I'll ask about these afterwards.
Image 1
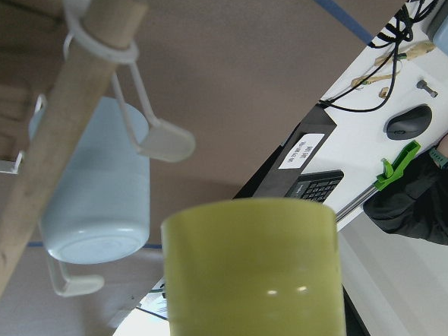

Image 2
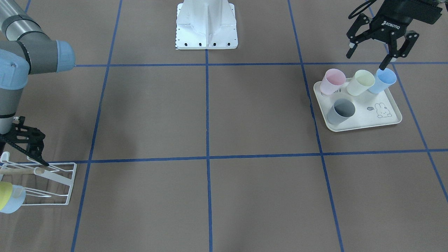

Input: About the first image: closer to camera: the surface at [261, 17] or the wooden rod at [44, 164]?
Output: The wooden rod at [44, 164]
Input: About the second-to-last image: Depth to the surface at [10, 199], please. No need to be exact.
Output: 129 mm
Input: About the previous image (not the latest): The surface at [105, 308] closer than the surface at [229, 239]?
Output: No
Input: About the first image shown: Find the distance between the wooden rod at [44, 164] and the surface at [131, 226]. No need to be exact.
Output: 81 mm
